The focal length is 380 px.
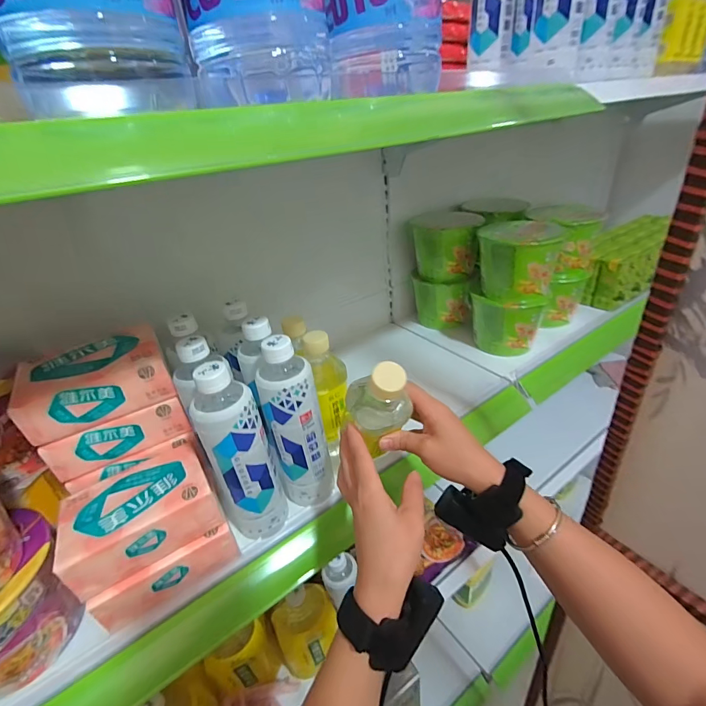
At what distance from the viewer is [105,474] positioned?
41.2 centimetres

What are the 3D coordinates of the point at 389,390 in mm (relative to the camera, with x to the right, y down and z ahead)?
(32, 33, 338)

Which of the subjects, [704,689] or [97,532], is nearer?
[704,689]

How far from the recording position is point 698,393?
1.122 feet

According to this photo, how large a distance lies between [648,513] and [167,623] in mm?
531

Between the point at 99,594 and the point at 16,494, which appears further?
the point at 16,494

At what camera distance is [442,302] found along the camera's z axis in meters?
0.749

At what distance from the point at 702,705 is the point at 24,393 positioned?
0.586 metres

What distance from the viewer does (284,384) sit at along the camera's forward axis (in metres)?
0.375

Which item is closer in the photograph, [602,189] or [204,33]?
[204,33]

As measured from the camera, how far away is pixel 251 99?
0.315 metres

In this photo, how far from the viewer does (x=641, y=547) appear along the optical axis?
1.494ft

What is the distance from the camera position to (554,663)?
74.4cm

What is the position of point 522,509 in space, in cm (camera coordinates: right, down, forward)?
(15.0, 13.9, 34.0)

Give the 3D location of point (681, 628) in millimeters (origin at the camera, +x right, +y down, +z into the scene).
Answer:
(246, 207, 288)

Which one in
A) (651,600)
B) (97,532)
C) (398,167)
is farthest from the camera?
(398,167)

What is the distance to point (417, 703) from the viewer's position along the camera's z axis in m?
0.927

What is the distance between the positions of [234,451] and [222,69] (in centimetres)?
31.5

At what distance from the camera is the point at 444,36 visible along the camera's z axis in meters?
0.917

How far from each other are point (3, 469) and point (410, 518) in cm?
42.0

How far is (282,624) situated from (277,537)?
257 mm

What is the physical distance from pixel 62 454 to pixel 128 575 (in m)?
0.134

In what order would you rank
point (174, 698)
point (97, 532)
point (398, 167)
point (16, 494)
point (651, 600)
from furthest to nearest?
point (398, 167)
point (174, 698)
point (16, 494)
point (97, 532)
point (651, 600)
